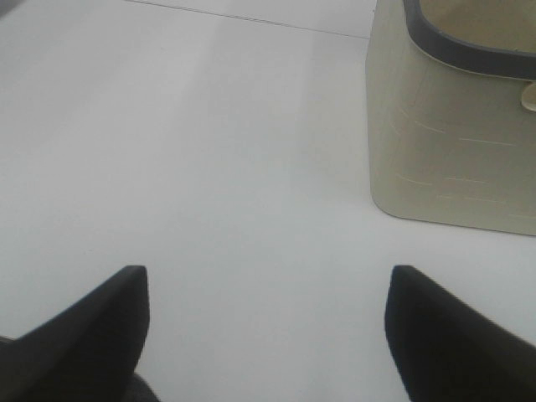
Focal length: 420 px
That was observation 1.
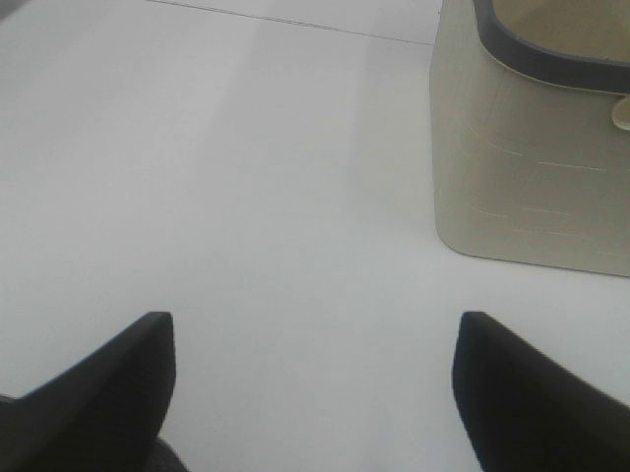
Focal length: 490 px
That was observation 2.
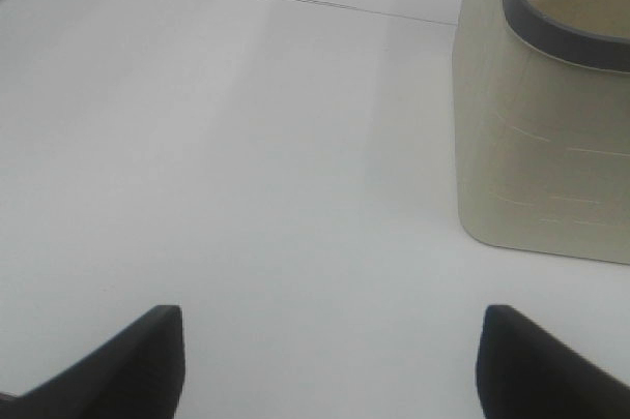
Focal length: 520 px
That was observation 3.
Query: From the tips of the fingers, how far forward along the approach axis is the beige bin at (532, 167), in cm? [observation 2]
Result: around 23.7 centimetres
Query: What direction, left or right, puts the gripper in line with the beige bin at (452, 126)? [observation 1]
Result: right
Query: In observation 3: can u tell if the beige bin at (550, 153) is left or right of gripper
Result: right
